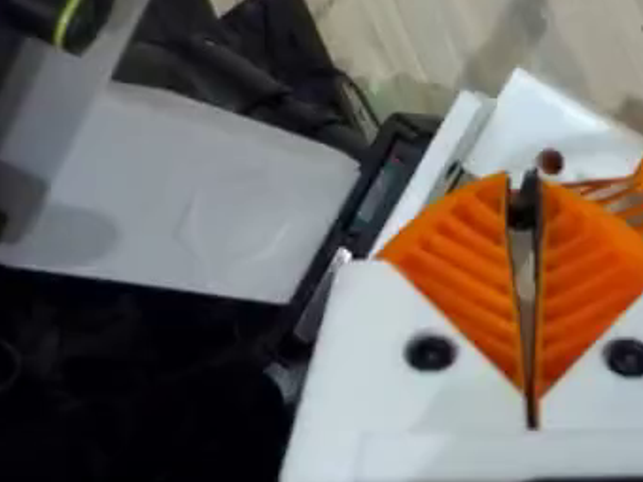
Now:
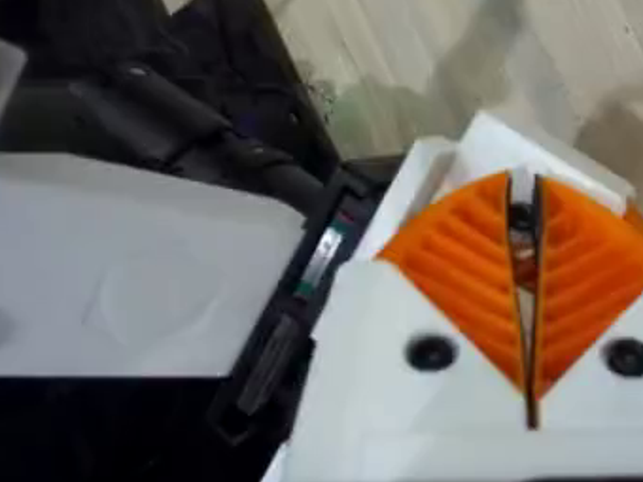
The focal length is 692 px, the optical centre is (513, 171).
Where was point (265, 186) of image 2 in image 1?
[324, 139]
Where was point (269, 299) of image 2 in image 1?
[326, 235]
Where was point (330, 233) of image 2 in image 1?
[382, 175]
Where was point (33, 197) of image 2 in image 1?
[143, 123]
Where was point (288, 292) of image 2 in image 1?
[344, 227]
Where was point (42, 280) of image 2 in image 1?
[144, 198]
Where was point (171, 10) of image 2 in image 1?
[219, 13]
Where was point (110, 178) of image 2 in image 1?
[202, 116]
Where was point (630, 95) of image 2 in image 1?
out of view
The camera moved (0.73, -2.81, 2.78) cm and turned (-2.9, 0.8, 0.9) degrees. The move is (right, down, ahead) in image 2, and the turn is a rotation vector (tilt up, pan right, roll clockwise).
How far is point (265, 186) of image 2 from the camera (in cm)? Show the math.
Same point in image 1: (324, 139)
Lens distortion: small
Without the rotation = (324, 139) rotated by (2.9, -0.8, -0.9) degrees = (312, 107)
Shift in y = 107 - 186 = -79 px
Pixels from centre = 107 - 171 = -64 px
Depth = (focal length * move down - pixels from centre * move ahead) / shift = (692 * (-2.81) - (-64) * 2.78) / (-79) = (-1944.52 - (-177.92)) / (-79) = -1766.6 / (-79) = 22.4 cm
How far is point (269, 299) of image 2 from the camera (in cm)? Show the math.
Same point in image 1: (326, 235)
Lens distortion: small
Without the rotation = (326, 235) rotated by (2.9, -0.8, -0.9) degrees = (317, 203)
Shift in y = 203 - 299 = -96 px
Pixels from centre = 203 - 171 = 32 px
Depth = (focal length * move down - pixels from centre * move ahead) / shift = (692 * (-2.81) - 32 * 2.78) / (-96) = (-1944.52 - 88.96) / (-96) = -2033.48 / (-96) = 21.2 cm
